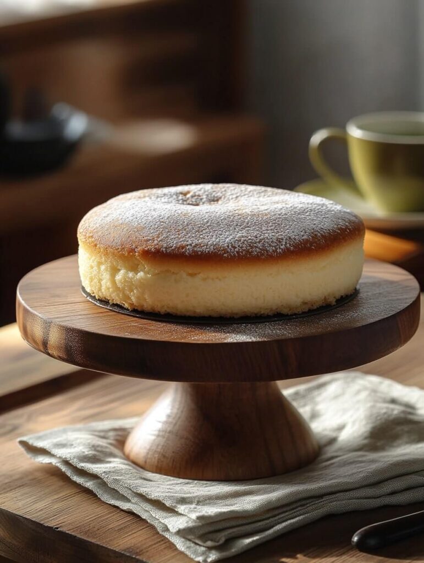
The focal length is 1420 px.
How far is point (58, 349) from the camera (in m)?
0.888
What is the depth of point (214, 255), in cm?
87.7
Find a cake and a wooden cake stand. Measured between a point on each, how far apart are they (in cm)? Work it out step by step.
Cake: pixel (219, 251), depth ≈ 87.9 cm
Wooden cake stand: pixel (216, 369), depth ≈ 84.7 cm
Offset across the image ≈ 7.1 cm
Depth offset = 87.9 - 84.7 = 3.2 cm
Straight-line distance = sqrt(offset across the image^2 + depth offset^2) = sqrt(7.1^2 + 3.2^2) = 7.8 cm
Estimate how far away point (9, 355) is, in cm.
120.9
